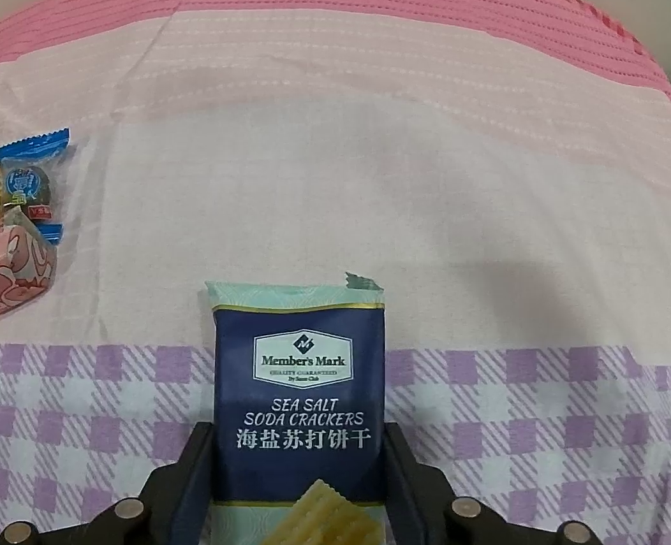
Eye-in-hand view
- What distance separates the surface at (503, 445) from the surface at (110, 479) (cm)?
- About 13.7 centimetres.
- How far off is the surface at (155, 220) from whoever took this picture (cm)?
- About 14.0 centimetres.
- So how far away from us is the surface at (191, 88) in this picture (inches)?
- About 6.9 inches.
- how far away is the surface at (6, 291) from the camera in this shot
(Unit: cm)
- About 11.4 centimetres.
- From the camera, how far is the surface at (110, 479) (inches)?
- About 3.9 inches.
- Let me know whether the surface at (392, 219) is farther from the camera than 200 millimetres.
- Nope.
